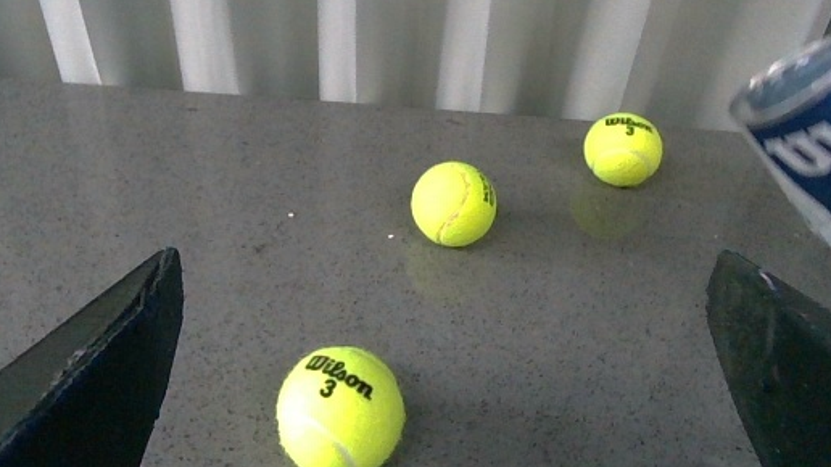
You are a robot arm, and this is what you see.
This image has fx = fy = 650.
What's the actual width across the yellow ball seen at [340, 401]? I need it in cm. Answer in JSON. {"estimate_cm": 6.6}
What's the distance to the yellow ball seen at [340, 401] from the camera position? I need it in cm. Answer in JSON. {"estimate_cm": 32.2}
